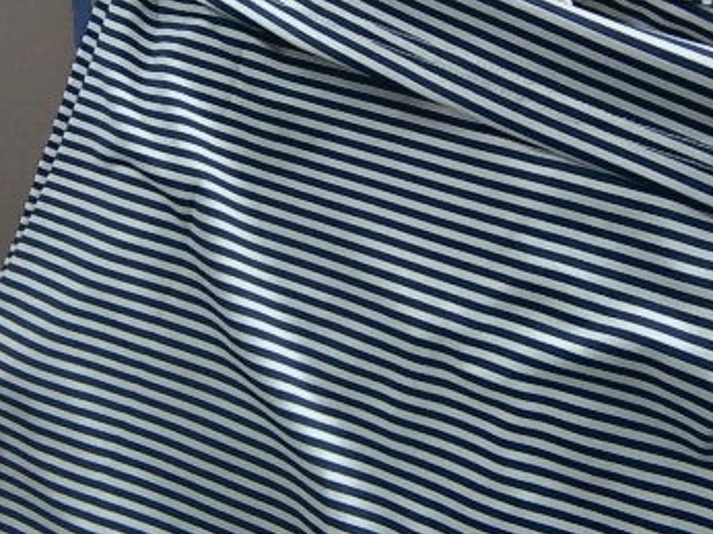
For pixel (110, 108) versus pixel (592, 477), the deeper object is pixel (110, 108).
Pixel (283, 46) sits 35 cm from the camera.
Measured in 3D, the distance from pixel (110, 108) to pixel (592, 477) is 23 cm.
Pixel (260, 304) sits 36 cm from the camera.
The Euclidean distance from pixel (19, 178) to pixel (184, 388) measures 12 cm.
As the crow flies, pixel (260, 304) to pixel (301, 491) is 7 cm.
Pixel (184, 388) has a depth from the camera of 38 cm.
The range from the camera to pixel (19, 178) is 42 cm.
